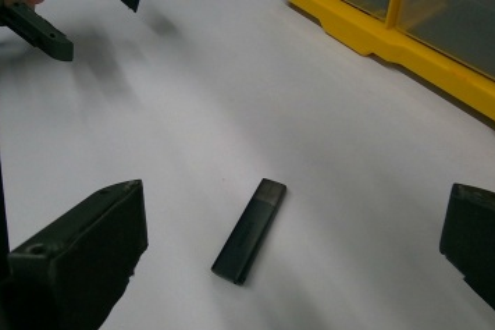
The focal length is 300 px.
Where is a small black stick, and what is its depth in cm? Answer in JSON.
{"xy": [250, 230], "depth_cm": 16.4}
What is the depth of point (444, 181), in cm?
17.5
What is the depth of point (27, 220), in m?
0.198
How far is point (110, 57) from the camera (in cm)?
30.2
